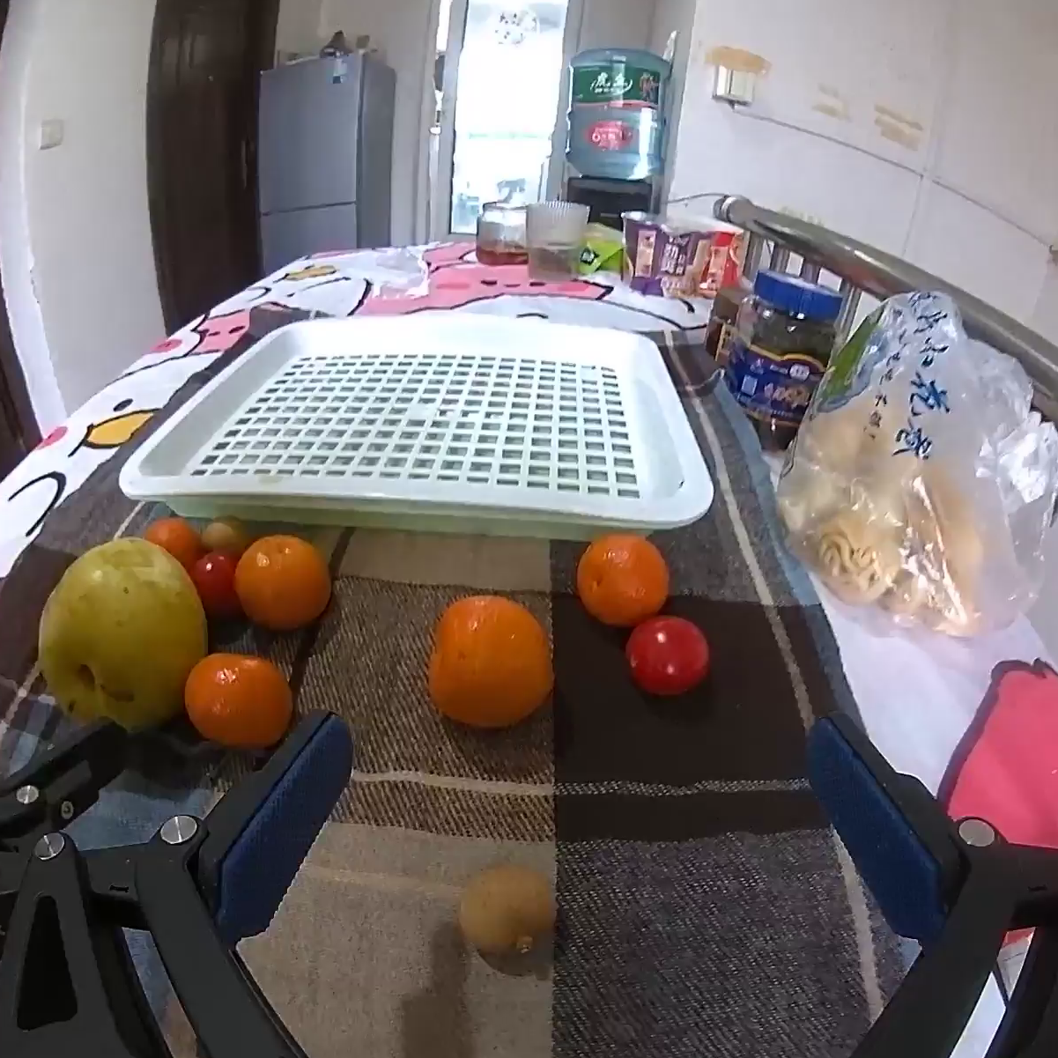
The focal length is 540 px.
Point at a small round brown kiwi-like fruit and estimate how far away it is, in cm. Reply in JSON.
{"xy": [508, 906], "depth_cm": 12.0}
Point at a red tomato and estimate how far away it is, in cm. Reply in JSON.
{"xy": [669, 655], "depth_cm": 19.0}
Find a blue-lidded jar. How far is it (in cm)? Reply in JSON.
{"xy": [782, 342], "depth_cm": 31.8}
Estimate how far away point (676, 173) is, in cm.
102.5
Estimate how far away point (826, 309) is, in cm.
30.4
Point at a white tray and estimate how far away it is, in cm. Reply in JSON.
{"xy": [484, 425], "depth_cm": 32.4}
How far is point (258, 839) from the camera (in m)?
0.065
